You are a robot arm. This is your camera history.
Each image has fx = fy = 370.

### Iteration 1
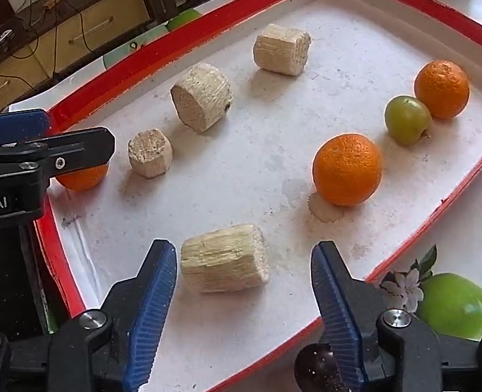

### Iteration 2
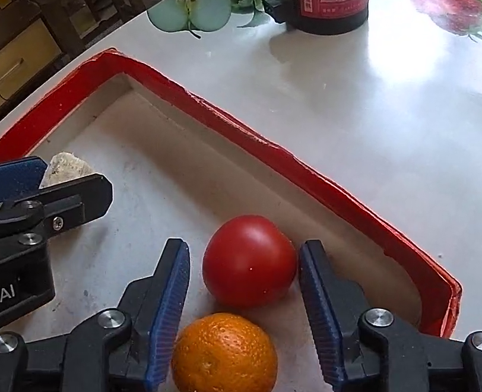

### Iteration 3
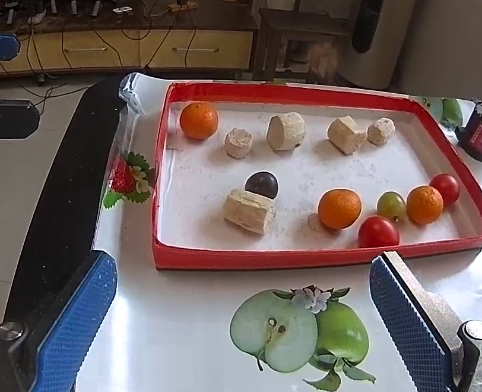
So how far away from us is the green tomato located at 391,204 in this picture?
Approx. 0.292 m
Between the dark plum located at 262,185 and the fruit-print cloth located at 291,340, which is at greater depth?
The dark plum
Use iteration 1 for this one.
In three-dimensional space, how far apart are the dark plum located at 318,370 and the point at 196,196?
Approx. 0.113 m
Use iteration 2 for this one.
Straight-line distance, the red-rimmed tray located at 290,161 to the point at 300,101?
Approx. 0.067 m
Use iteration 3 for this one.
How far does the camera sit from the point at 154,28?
Approx. 1.615 m
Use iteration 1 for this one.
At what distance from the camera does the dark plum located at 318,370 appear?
Approx. 0.126 m
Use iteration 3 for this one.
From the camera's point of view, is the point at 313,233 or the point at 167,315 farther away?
The point at 313,233
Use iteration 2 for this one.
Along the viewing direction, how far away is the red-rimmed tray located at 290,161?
Approx. 0.130 m
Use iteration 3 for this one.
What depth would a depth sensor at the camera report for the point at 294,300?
Approx. 0.248 m
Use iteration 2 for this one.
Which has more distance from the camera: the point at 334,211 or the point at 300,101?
The point at 300,101
